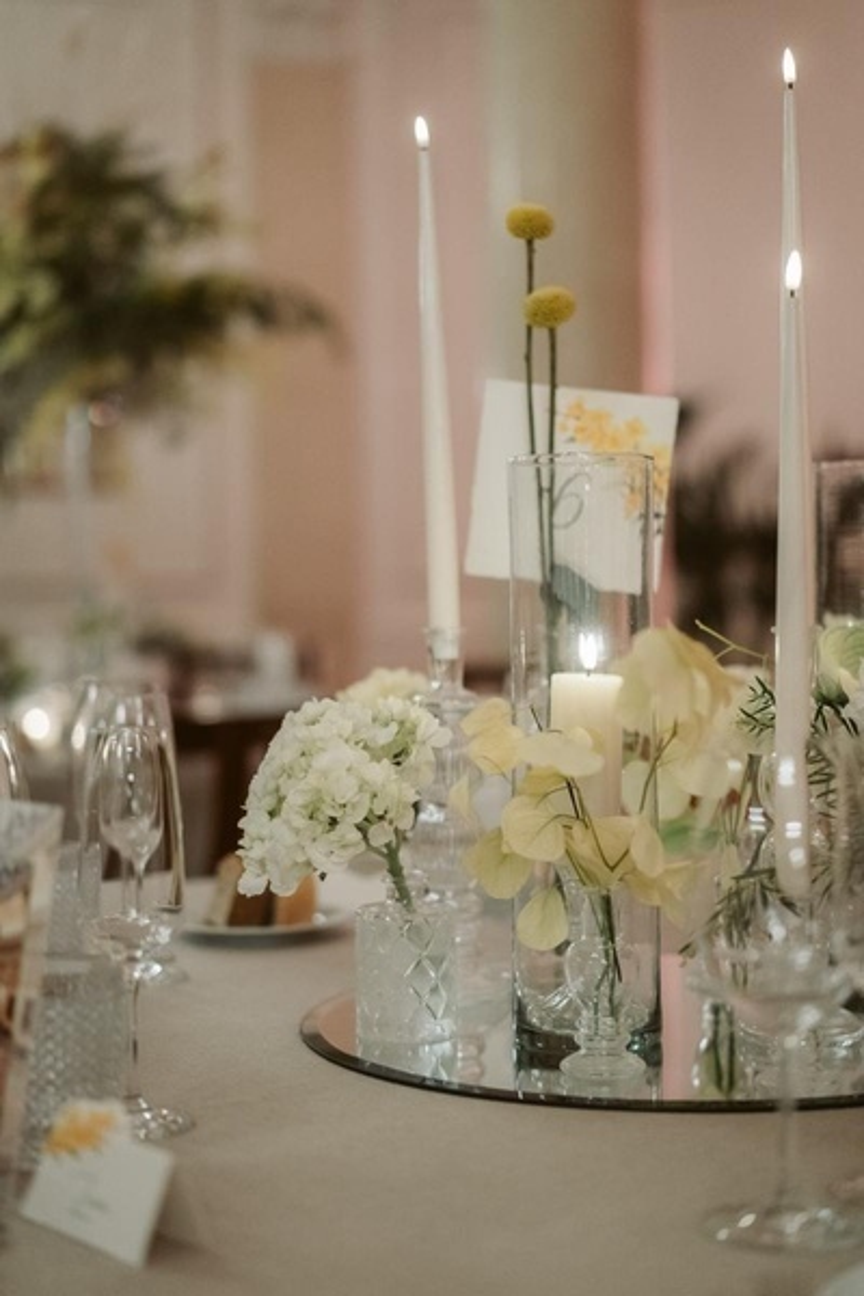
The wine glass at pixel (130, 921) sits 1.4 m from the camera.
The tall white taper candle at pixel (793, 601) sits 1.3 m from the camera.
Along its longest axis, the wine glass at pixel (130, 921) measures 0.2 m.
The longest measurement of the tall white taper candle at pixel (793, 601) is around 0.3 m.
